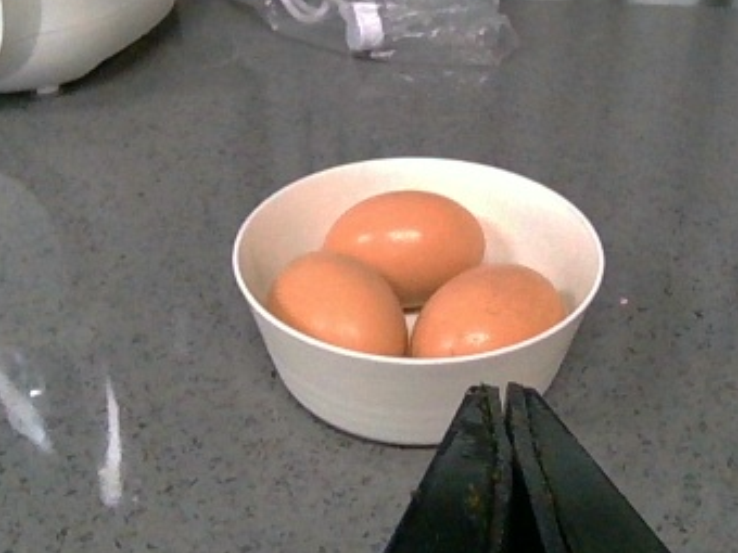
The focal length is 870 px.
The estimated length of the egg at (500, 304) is 4.5 centimeters.
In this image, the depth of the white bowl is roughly 24.5 centimeters.
